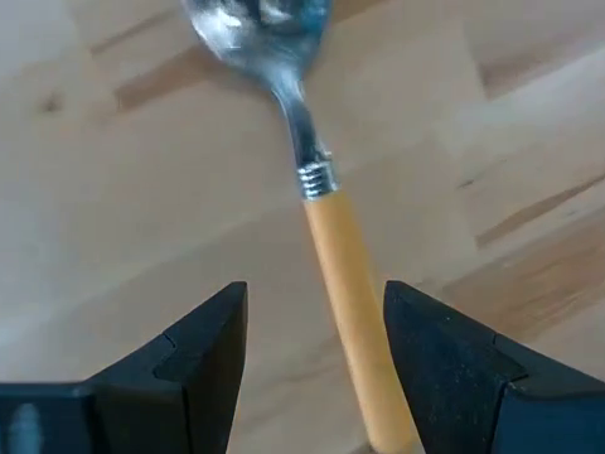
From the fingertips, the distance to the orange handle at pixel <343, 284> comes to 1 in.
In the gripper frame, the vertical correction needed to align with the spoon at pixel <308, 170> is 1 in up.
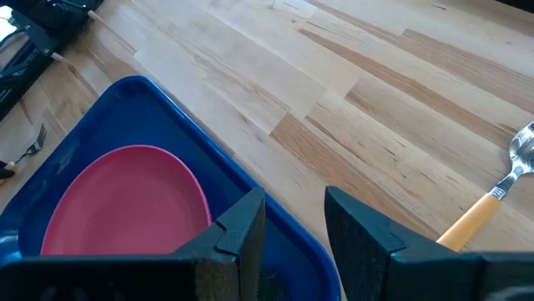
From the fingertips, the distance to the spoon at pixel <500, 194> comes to 10 in.
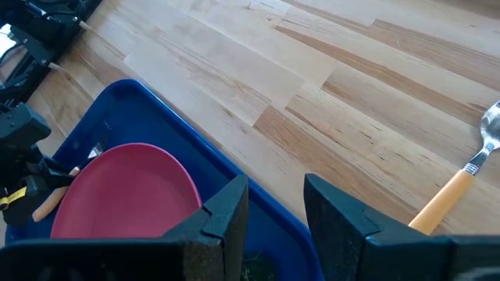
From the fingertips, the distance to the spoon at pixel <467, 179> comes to 9 in.
